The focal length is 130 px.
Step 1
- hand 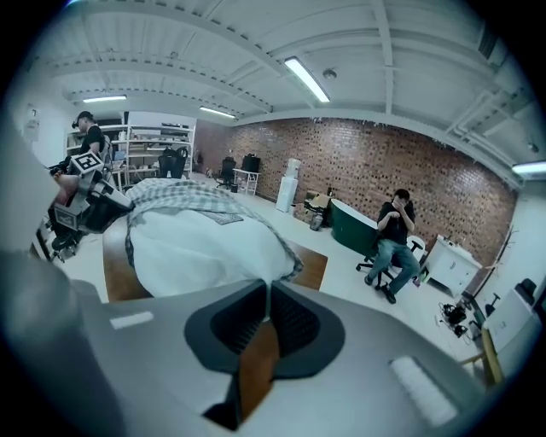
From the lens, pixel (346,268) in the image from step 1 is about 1.7 m away.
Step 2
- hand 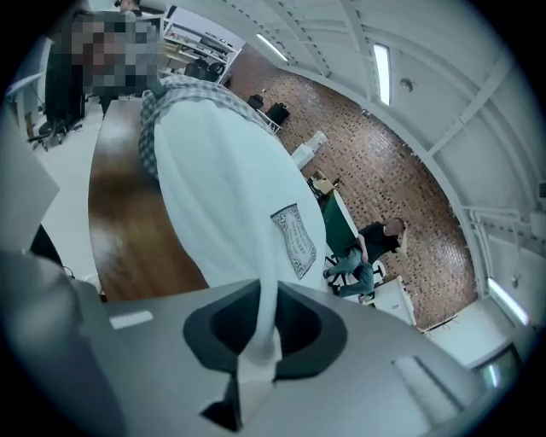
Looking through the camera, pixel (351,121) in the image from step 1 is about 2.4 m away.
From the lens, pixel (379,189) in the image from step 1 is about 2.3 m away.
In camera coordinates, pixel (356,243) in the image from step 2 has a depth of 1.6 m.
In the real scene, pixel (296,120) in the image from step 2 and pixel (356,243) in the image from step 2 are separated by 3.8 m, point to point.
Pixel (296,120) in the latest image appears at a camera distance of 3.4 m.
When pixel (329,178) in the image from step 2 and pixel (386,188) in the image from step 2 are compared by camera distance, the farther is pixel (329,178) in the image from step 2.
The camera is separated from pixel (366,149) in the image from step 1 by 2.3 m.
